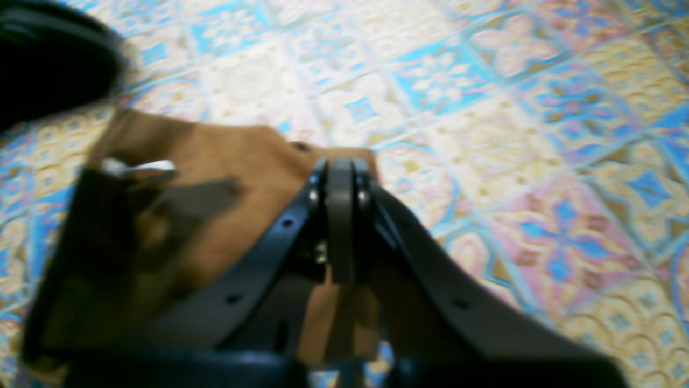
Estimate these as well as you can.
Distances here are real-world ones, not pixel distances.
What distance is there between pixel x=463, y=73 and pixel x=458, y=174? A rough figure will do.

Pixel x=463, y=73 and pixel x=458, y=174 are 12 cm apart.

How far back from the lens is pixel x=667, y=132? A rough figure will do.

The distance from the camera to pixel x=667, y=132 is 26 cm.

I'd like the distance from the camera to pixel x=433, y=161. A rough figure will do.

In this image, the depth of pixel x=433, y=161 is roughly 27 cm.

